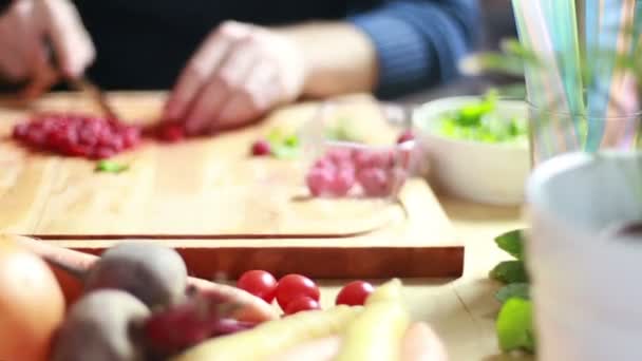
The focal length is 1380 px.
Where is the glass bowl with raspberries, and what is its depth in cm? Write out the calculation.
Pixel: (359, 149)
Edge pixels: (303, 153), (419, 145)
Size in the image = sqrt((419 - 303)**2 + (153 - 145)**2) = 116 px
Real size ~ 11.0 cm
Distance from the camera = focal length * real size / size in the image = 1380 * 11.0 / 116 = 130.9 cm
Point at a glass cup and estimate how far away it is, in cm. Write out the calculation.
Pixel: (580, 133)
Edge pixels: (529, 135), (641, 131)
Size in the image = sqrt((641 - 529)**2 + (135 - 131)**2) = 112 px
Real size ~ 8.3 cm
Distance from the camera = focal length * real size / size in the image = 1380 * 8.3 / 112 = 102.3 cm
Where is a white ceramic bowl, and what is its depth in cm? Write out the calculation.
Pixel: (473, 156)
Edge pixels: (413, 112), (523, 192)
Size in the image = sqrt((523 - 413)**2 + (192 - 112)**2) = 136 px
Real size ~ 12.6 cm
Distance from the camera = focal length * real size / size in the image = 1380 * 12.6 / 136 = 127.9 cm
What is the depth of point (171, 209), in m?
1.21
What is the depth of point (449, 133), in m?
1.32
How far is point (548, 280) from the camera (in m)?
0.80
